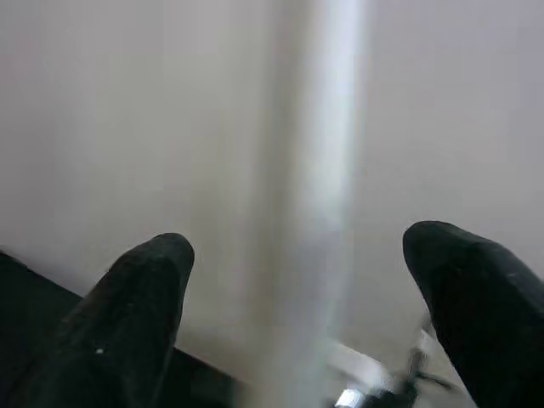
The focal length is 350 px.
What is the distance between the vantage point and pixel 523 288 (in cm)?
6.4

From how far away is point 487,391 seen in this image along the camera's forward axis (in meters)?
0.067

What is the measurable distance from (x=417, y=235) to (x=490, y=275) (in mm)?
28

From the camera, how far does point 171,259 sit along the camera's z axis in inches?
3.31

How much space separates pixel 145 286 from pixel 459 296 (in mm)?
67

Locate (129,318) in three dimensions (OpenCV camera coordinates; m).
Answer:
(-0.026, 0.021, 0.063)

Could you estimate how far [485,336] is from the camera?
0.224 ft

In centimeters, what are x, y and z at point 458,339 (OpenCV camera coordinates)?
(4.0, 2.9, 7.4)

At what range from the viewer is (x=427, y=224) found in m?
0.096

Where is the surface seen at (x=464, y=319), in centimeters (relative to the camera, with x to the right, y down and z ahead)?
(4.0, 2.5, 7.4)

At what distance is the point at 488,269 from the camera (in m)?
0.070

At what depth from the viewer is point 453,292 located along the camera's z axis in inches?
3.06

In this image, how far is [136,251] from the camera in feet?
0.268

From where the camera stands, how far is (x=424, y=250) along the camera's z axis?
92 mm
